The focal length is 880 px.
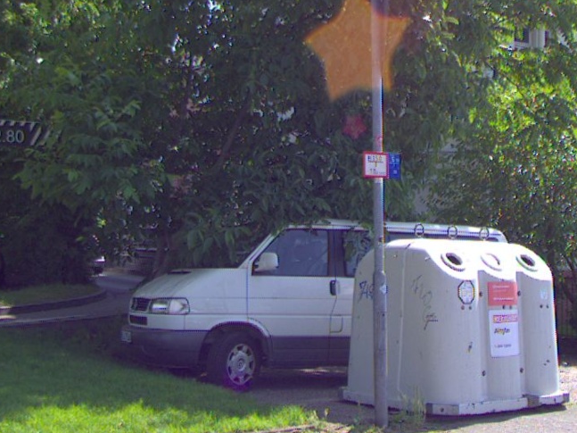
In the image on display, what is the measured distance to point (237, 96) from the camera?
11320 mm

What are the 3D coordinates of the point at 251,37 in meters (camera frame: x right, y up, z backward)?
(-0.42, 1.93, -9.94)

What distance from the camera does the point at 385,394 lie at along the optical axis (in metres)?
7.83

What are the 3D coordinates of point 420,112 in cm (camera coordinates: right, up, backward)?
(161, 120, -1074)

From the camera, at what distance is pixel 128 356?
9.30 meters

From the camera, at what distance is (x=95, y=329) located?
11.5 m

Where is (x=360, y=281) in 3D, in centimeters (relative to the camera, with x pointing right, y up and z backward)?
(70, -60, -840)

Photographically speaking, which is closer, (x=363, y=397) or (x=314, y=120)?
(x=363, y=397)

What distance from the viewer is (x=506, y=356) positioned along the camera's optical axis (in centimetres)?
796

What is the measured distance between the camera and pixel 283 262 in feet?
36.0

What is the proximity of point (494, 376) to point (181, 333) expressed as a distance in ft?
10.3

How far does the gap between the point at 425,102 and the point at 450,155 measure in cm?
819

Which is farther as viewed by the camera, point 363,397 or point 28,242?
point 28,242

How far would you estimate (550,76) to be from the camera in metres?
15.6

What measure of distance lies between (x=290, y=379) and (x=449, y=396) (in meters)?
2.27

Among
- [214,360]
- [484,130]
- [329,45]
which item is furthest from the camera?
[484,130]

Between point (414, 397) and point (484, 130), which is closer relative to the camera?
point (414, 397)

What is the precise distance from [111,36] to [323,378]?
564 centimetres

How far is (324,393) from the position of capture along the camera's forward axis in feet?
27.6

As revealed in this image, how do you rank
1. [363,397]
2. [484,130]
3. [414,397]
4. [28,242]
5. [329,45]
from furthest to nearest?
[28,242], [484,130], [329,45], [363,397], [414,397]

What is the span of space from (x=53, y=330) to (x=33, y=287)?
5.42 metres

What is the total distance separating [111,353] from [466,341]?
153 inches

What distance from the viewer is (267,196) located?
32.9 feet
